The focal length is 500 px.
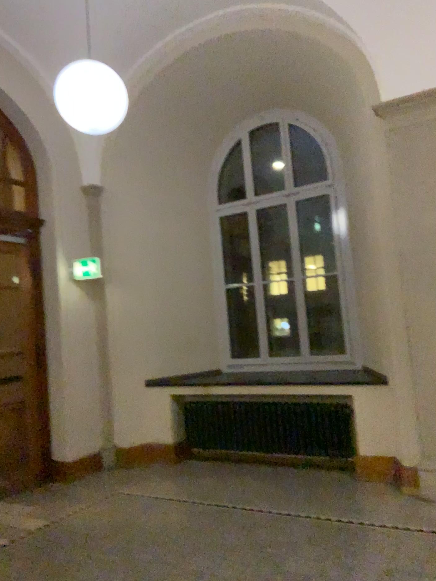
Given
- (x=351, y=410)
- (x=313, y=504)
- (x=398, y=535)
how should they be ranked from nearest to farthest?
(x=398, y=535), (x=313, y=504), (x=351, y=410)

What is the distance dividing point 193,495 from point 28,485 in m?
1.72

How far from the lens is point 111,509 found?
4.21m

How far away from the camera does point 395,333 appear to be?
422 cm

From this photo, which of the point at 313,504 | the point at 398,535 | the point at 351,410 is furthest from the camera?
the point at 351,410

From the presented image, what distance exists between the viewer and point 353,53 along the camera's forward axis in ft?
14.2

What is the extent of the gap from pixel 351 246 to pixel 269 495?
2413mm

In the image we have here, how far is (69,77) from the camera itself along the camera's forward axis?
11.0ft

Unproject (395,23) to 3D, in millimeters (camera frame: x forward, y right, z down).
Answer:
(4094, 1455, -2187)

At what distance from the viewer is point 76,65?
3424 millimetres

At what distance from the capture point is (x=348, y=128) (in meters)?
4.54

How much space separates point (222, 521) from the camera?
379cm

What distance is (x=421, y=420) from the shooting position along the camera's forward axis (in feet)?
12.7

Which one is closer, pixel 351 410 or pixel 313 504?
pixel 313 504

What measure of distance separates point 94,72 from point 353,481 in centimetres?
391

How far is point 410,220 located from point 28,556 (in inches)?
148

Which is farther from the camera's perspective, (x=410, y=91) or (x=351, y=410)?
(x=351, y=410)

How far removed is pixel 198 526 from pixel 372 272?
102 inches

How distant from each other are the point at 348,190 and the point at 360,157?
1.11 ft

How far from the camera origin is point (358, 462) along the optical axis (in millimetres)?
4725

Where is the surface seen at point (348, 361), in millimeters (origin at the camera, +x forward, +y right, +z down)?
(4968, 1288, 700)

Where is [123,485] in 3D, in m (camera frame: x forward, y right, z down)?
(4.76, -0.89, 1.84)
